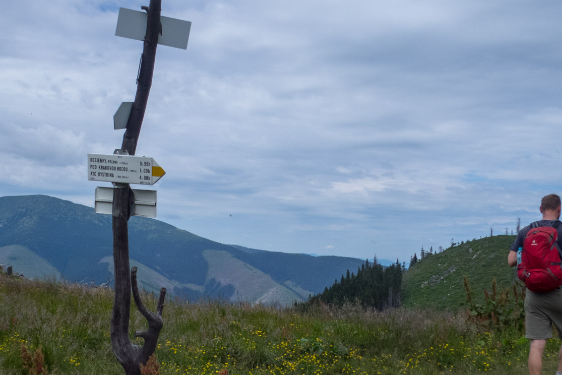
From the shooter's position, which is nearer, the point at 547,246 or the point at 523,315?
the point at 547,246

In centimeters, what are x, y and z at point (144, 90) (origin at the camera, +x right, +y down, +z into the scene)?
(-113, -79, 406)

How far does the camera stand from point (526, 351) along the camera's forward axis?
8.39 m

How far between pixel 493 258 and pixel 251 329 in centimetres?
6742

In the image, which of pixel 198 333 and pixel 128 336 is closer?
pixel 128 336

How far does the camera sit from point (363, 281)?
7497cm

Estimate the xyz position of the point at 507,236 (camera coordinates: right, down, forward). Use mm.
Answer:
(33321, 7529, 76025)

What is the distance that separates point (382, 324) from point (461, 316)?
2.39 meters

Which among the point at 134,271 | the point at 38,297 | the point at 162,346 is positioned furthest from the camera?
the point at 38,297

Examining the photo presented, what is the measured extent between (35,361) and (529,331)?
5.41m

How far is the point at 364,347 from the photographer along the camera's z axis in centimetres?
864

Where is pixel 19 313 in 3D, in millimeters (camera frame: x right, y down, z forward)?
(-4260, 2052, 7659)

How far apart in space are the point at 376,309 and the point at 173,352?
17.5 ft

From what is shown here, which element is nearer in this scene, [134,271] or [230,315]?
[134,271]

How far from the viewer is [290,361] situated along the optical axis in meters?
7.68

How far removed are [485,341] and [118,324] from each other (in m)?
7.29

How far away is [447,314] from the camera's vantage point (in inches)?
444

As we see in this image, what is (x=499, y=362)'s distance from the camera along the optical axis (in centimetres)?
796

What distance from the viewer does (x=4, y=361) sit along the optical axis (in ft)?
19.5

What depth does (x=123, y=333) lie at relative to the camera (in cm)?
386

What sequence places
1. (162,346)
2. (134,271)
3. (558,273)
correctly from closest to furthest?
1. (134,271)
2. (558,273)
3. (162,346)

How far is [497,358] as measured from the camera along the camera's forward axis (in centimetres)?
814

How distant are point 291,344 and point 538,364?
3.76m
